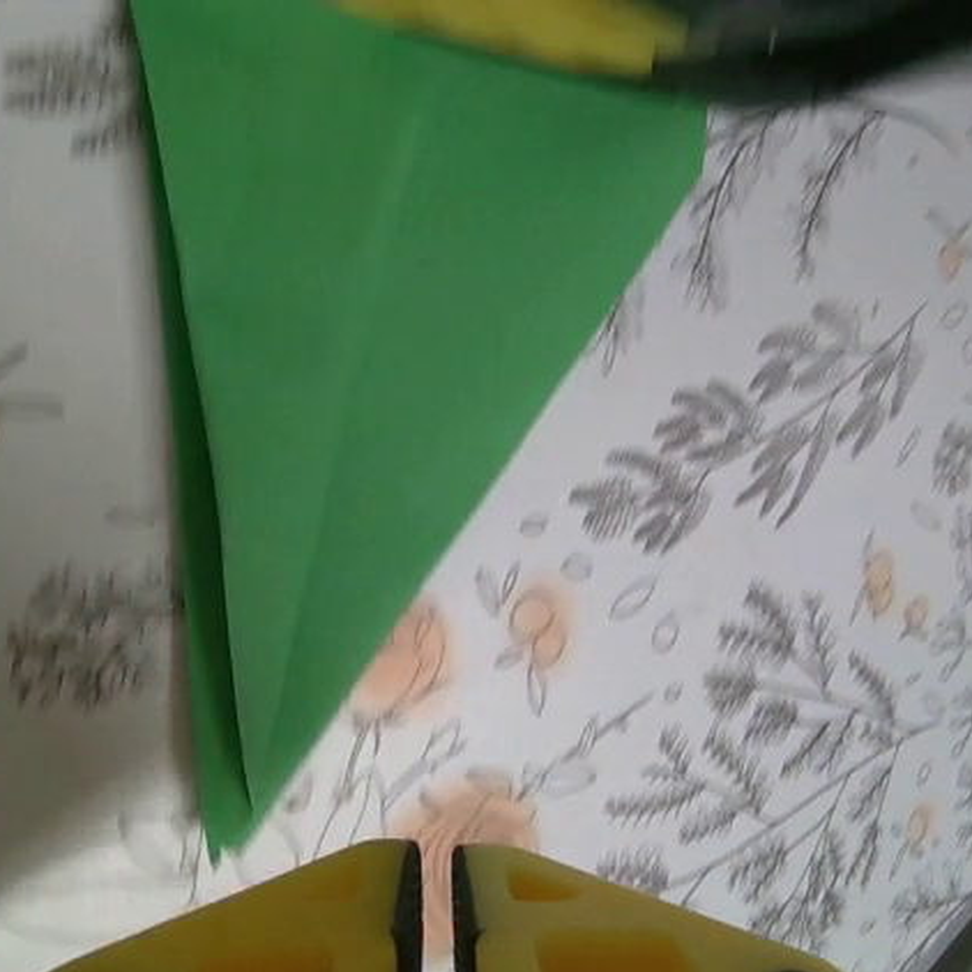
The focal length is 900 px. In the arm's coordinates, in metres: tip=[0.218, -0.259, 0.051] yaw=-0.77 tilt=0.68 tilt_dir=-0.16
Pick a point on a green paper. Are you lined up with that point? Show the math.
Green paper: at (404, 224)
Where the gripper would land if lowered vertically: (287, 784)
Error right in the image ≈ 0.018 m
Error up in the image ≈ 0.078 m
Image right, in the arm's axes = (cos(yaw), sin(yaw)) = (cos(-0.77), sin(-0.77)) = (0.718, -0.696)
Image up, in the arm's axes = (-sin(yaw), cos(yaw)) = (0.696, 0.718)
Move = error right × image right + error up × image up = 0.018 × (0.718, -0.696) + 0.078 × (0.696, 0.718) = (0.067, 0.043) m
Target = tip + move = (0.218, -0.259) + (0.067, 0.043) = (0.285, -0.216) m
Length of the move = √(0.067² + 0.043²) = 0.080 m
Lined up (within 0.02 m)? 0.080 ≥ 0.02, so no
